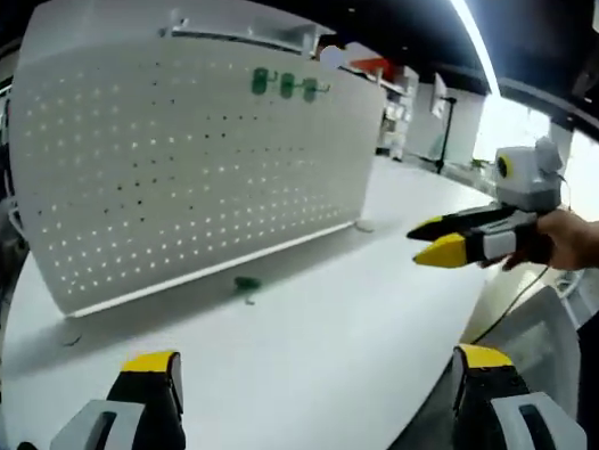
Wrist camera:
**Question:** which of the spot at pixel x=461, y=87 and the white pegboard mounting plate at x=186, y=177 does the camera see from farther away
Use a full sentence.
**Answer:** In terms of distance to the camera, between the spot at pixel x=461, y=87 and the white pegboard mounting plate at x=186, y=177 the larger belongs to the spot at pixel x=461, y=87.

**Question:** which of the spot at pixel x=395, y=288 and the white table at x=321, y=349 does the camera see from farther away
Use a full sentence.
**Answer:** In terms of distance to the camera, between the spot at pixel x=395, y=288 and the white table at x=321, y=349 the larger belongs to the spot at pixel x=395, y=288.

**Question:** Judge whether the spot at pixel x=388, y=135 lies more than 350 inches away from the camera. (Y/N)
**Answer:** N

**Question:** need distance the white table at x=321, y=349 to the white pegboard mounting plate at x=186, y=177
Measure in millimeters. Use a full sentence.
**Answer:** Between the white table at x=321, y=349 and the white pegboard mounting plate at x=186, y=177, the distance is 297 millimeters.

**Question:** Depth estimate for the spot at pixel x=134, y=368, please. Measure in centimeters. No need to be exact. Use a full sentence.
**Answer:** Seen from the camera, the spot at pixel x=134, y=368 lies at a depth of 7 centimeters.

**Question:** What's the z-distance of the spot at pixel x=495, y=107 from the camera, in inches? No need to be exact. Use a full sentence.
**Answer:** The spot at pixel x=495, y=107 appears at a camera distance of 132 inches.

